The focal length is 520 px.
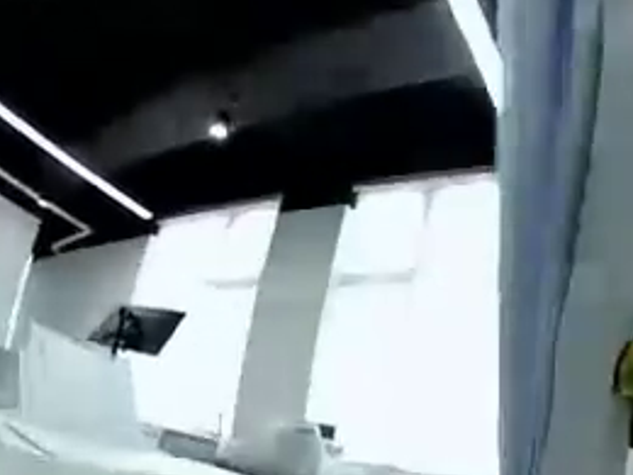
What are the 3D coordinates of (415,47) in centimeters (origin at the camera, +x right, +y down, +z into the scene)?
(44.8, -99.1, 253.2)

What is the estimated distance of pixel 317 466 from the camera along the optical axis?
2.310 m

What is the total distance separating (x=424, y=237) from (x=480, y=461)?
1.385m

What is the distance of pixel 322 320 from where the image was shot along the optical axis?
3.199 m

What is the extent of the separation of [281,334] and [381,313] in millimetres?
719

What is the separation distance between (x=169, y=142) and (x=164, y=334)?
1.716 m

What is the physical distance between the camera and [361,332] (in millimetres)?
3070

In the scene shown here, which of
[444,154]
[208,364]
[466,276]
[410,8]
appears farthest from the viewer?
[208,364]

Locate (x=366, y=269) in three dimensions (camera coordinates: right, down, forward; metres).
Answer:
(0.320, 0.200, 3.257)

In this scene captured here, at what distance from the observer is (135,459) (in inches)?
21.40

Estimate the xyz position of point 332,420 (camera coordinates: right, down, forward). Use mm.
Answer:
(52, 1061, 2927)

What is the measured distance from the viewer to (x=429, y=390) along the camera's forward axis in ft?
8.660

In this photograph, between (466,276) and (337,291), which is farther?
(337,291)

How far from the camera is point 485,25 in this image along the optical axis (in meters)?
1.869

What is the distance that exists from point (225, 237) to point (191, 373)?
1104 millimetres

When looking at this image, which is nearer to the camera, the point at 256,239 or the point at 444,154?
the point at 444,154

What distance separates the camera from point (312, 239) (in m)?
3.554

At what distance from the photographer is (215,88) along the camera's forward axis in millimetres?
3231

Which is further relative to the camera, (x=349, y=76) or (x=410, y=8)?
(x=349, y=76)

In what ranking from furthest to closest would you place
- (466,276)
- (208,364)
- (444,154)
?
(208,364)
(444,154)
(466,276)

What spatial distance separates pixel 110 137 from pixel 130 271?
1.424 metres

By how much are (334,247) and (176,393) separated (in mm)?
1703

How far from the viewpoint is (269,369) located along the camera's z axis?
3287mm
